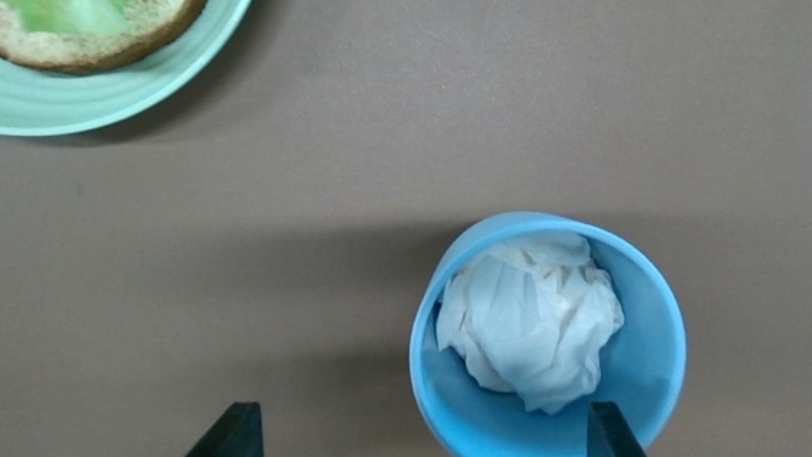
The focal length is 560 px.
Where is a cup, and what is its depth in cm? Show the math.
Pixel: (524, 449)
Edge pixels: (418, 310), (676, 397)
Apparent span = √((676 - 418)² + (397 - 310)²) = 272 px
True span ≈ 7.9 cm
Distance = focal length · true span / apparent span = 560 · 7.9 / 272 = 16.3 cm
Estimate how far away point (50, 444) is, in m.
0.257
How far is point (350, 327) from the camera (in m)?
0.257
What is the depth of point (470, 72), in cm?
24.8
